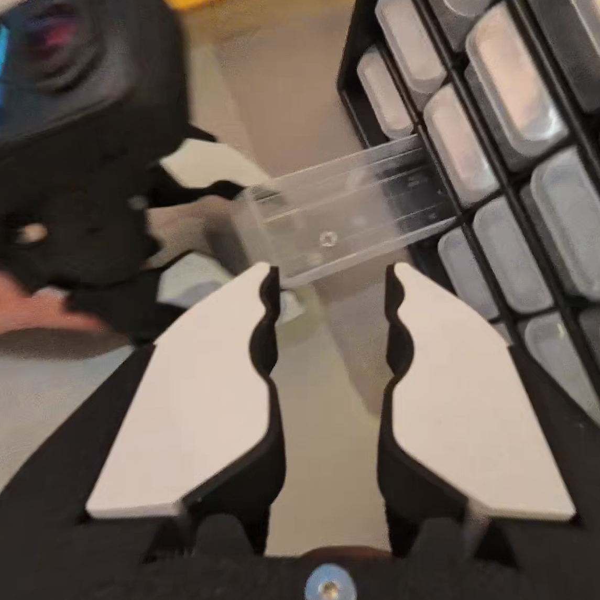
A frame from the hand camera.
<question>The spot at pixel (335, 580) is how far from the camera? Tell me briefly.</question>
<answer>Maybe 5.1 centimetres.</answer>
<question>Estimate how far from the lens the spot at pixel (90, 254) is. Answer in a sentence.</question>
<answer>The spot at pixel (90, 254) sits about 16.2 centimetres away.</answer>
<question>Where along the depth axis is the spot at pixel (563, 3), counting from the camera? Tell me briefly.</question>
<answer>About 13.0 centimetres from the camera.</answer>
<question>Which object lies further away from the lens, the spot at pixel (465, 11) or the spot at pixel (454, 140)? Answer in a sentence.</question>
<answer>The spot at pixel (454, 140) is further.</answer>
